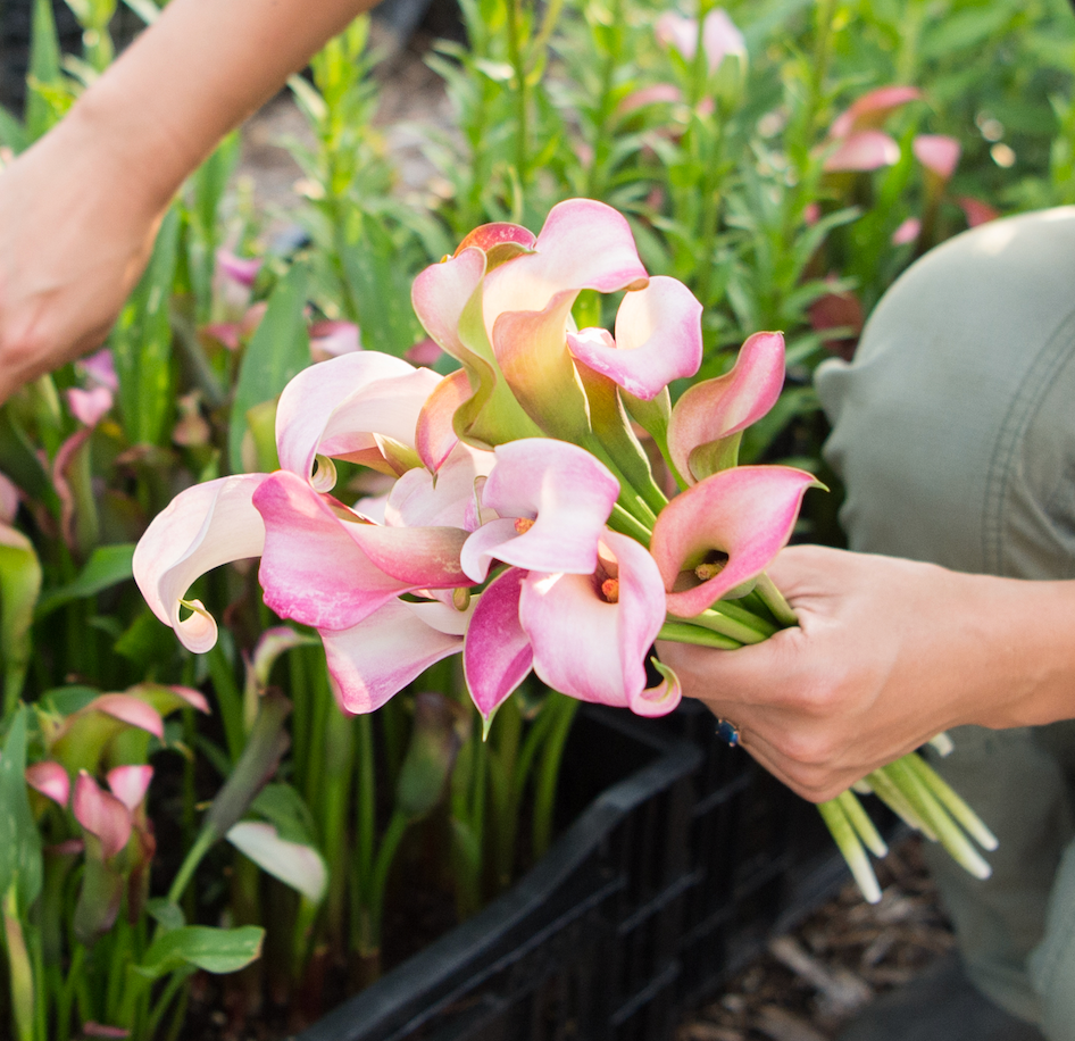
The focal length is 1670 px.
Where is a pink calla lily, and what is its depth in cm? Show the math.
Position in the image: (525, 317)
Edges: (430, 463), (589, 199)
Size in the image = sqrt((589 - 430)^2 + (463 - 199)^2) = 308 px
Real size ≈ 11.1 cm
Depth = focal length * real size / size in the image = 1670 * 11.1 / 308 = 60.2 cm
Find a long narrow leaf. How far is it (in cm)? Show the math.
Position in the image: (272, 355)
Edges: (233, 471), (306, 268)
Size in the image = sqrt((306 - 233)^2 + (471 - 268)^2) = 216 px
Real size ≈ 11.0 cm
Depth = focal length * real size / size in the image = 1670 * 11.0 / 216 = 85.0 cm
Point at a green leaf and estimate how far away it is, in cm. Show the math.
Position in the image: (149, 344)
Edges: (138, 442), (172, 208)
Size in the image = sqrt((172 - 138)^2 + (442 - 208)^2) = 236 px
Real size ≈ 13.0 cm
Depth = focal length * real size / size in the image = 1670 * 13.0 / 236 = 92.0 cm
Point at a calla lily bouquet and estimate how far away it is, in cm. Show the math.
Position in the image: (523, 499)
Edges: (182, 492), (986, 833)
Size in the image = sqrt((986 - 182)^2 + (833 - 492)^2) = 873 px
Real size ≈ 31.5 cm
Depth = focal length * real size / size in the image = 1670 * 31.5 / 873 = 60.3 cm
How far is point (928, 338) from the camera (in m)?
0.899
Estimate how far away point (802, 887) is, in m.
1.170
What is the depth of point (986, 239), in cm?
92.0
